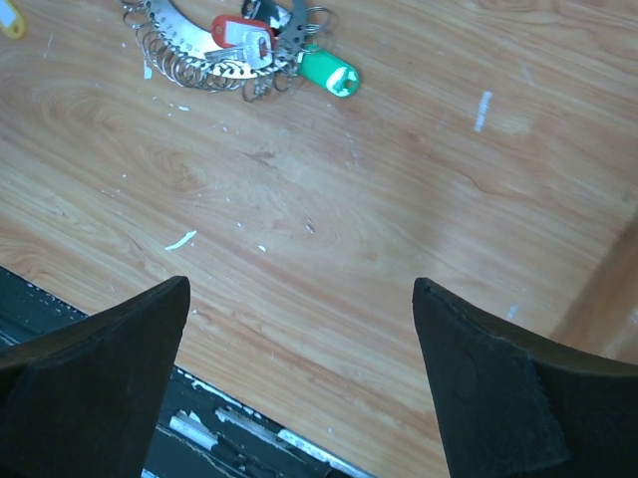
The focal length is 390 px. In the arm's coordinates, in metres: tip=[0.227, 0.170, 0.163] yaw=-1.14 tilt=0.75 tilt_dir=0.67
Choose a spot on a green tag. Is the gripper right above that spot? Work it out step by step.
Green tag: at (326, 70)
Going straight down, the gripper lands at: (348, 234)
Gap right in the picture ≈ -0.016 m
Gap up in the picture ≈ 0.116 m
Picture right, in the arm's axes = (cos(yaw), sin(yaw)) = (cos(-1.14), sin(-1.14)) = (0.418, -0.909)
Picture up, in the arm's axes = (-sin(yaw), cos(yaw)) = (0.909, 0.418)
Move = gap right × picture right + gap up × picture up = -0.016 × (0.418, -0.909) + 0.116 × (0.909, 0.418) = (0.099, 0.063) m
New position = tip + move = (0.227, 0.170) + (0.099, 0.063) = (0.326, 0.233) m
Distance to move = √(0.099² + 0.063²) = 0.117 m
Lined up (within 0.02 m)? 0.117 ≥ 0.02, so no
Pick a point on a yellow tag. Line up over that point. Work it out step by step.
Yellow tag: at (16, 27)
Going straight down, the gripper lands at: (348, 234)
Gap right in the picture ≈ -0.282 m
Gap up in the picture ≈ 0.165 m
Picture right, in the arm's axes = (cos(yaw), sin(yaw)) = (cos(-1.14), sin(-1.14)) = (0.418, -0.909)
Picture up, in the arm's axes = (-sin(yaw), cos(yaw)) = (0.909, 0.418)
Move = gap right × picture right + gap up × picture up = -0.282 × (0.418, -0.909) + 0.165 × (0.909, 0.418) = (0.032, 0.325) m
New position = tip + move = (0.227, 0.170) + (0.032, 0.325) = (0.259, 0.495) m
Distance to move = √(0.032² + 0.325²) = 0.327 m
Already lined up (within 0.02 m)? 0.327 ≥ 0.02, so no
